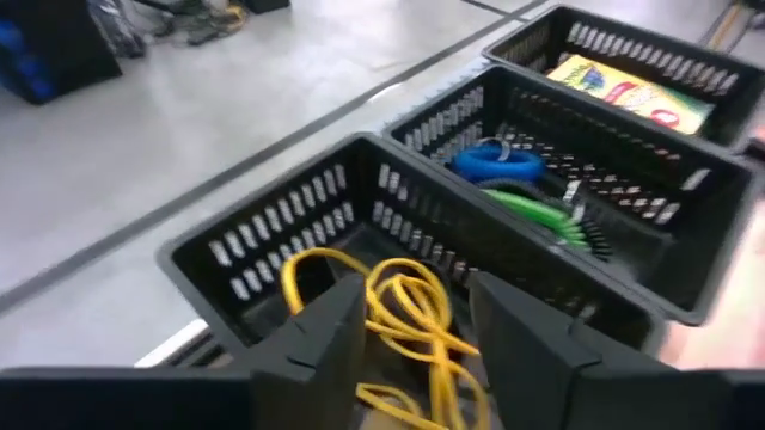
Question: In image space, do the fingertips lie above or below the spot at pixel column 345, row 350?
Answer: above

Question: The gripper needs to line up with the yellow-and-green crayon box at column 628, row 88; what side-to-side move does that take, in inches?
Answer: 6.2 in right

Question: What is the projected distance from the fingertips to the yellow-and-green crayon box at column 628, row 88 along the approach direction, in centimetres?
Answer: 18.5 cm

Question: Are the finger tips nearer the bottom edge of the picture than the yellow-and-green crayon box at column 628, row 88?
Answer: yes

